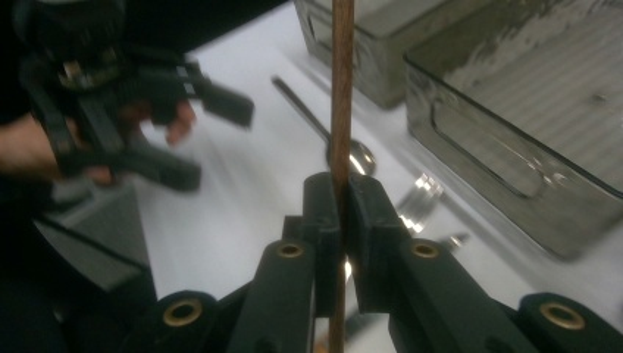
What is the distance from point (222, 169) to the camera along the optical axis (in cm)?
30.2

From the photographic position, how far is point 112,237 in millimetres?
1122

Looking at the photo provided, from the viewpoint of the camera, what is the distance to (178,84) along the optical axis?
0.223 m

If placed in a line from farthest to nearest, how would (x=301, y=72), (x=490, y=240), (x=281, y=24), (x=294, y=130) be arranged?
(x=281, y=24) > (x=301, y=72) > (x=294, y=130) > (x=490, y=240)

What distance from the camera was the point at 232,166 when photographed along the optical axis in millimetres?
301

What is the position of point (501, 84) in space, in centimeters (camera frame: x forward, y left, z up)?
(28.1, -16.9, 8.1)

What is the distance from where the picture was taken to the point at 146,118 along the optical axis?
0.777ft

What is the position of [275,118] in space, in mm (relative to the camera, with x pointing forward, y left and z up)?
(327, 36, 59)

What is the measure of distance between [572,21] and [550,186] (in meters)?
0.244

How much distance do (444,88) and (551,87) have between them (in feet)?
0.468

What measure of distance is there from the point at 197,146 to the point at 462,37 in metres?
0.257

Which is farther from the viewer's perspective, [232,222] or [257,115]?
[257,115]

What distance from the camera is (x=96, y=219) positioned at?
1.186 meters

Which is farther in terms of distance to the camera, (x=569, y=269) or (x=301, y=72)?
(x=301, y=72)

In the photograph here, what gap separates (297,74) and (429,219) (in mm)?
222

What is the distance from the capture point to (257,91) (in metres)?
0.359

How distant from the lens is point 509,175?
188 mm

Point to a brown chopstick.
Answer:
(341, 88)
